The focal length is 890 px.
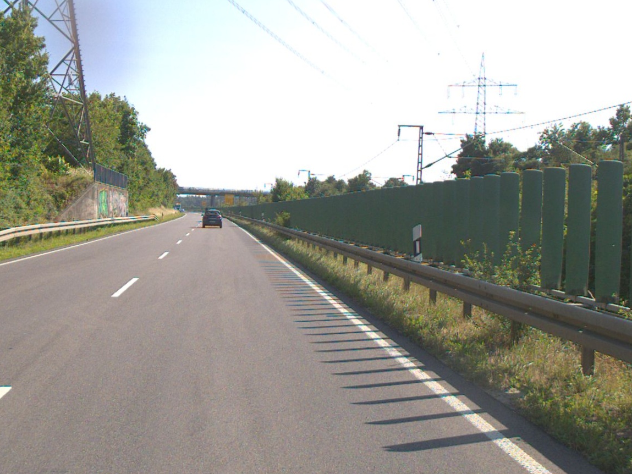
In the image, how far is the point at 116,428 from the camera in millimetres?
6201

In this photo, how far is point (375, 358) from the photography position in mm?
9607

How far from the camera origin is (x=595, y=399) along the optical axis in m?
7.42

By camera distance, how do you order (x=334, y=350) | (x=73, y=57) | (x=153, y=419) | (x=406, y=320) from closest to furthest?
(x=153, y=419)
(x=334, y=350)
(x=406, y=320)
(x=73, y=57)

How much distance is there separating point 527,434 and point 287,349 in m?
3.92

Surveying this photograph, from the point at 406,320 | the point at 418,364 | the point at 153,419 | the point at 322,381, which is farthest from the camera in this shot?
the point at 406,320

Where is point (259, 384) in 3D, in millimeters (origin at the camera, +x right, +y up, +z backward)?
(-513, -1268, -8055)

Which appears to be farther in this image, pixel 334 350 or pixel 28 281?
pixel 28 281

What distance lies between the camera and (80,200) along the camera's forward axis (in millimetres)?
48884

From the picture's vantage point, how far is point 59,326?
1128 centimetres

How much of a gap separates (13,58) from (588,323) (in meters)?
43.3

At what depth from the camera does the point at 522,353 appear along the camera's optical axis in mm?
9630

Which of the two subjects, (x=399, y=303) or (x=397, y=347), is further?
(x=399, y=303)

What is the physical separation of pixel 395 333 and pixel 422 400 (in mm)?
4115

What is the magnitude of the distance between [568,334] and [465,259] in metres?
4.57

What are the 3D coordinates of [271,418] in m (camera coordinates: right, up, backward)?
(-0.33, -1.29, -6.70)

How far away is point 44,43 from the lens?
158 feet

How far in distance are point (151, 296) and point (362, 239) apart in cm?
721

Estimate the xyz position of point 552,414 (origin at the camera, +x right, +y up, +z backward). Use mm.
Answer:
(1821, -1307, -7087)

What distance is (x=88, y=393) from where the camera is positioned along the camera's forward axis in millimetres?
7360

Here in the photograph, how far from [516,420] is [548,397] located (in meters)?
0.72

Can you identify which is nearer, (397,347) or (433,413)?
(433,413)

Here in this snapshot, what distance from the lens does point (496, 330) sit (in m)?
10.9
